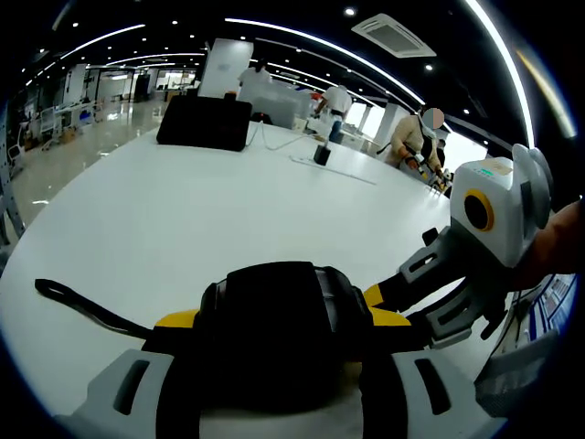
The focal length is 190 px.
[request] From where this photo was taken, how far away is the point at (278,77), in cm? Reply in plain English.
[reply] Roughly 471 cm from the viewpoint.
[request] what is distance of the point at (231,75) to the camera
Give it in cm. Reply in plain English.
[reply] About 351 cm from the camera.
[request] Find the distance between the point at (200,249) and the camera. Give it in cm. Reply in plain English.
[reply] Its depth is about 19 cm.
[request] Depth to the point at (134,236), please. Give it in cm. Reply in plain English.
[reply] 16 cm.
